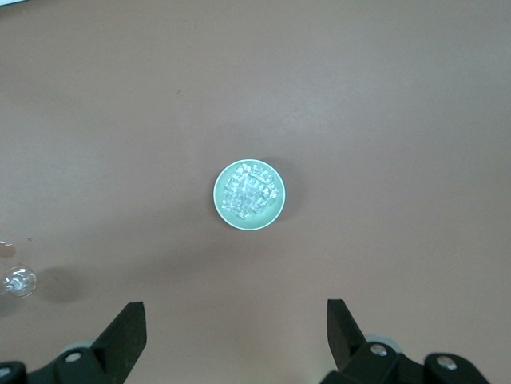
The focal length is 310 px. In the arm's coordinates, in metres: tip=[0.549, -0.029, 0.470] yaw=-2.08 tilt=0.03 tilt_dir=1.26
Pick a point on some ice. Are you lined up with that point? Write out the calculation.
Ice: pixel (247, 194)
Spot straight below the gripper: (256, 196)
Error right in the picture ≈ -0.018 m
Error up in the picture ≈ 0.005 m
Picture right, in the arm's axes = (cos(yaw), sin(yaw)) = (cos(-2.08), sin(-2.08)) = (-0.487, -0.873)
Picture up, in the arm's axes = (-sin(yaw), cos(yaw)) = (0.873, -0.487)
Move = error right × picture right + error up × picture up = -0.018 × (-0.487, -0.873) + 0.005 × (0.873, -0.487) = (0.013, 0.013) m
Target = tip + move = (0.549, -0.029) + (0.013, 0.013) = (0.562, -0.016) m
Length of the move = √(0.013² + 0.013²) = 0.018 m
Lined up (within 0.02 m)? 0.018 < 0.02, so yes
